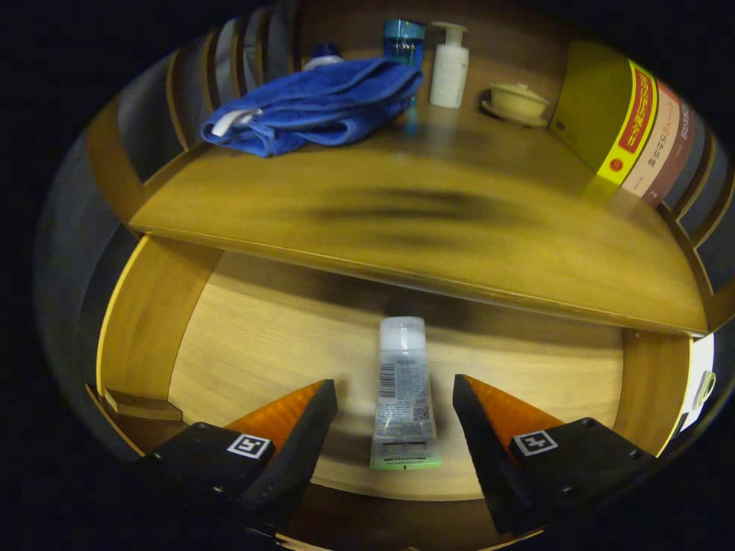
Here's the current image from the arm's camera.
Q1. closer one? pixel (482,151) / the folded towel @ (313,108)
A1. The folded towel @ (313,108) is closer to the camera.

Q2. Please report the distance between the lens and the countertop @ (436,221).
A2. It's 13.1 centimetres away.

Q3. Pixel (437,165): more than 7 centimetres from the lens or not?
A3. Yes.

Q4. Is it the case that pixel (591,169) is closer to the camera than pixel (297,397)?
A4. No.

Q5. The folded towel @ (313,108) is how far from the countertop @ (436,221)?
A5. The distance is about 14.4 centimetres.

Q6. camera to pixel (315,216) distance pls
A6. Roughly 13.9 centimetres from the viewpoint.

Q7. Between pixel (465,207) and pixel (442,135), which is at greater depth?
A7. Pixel (442,135) is farther.

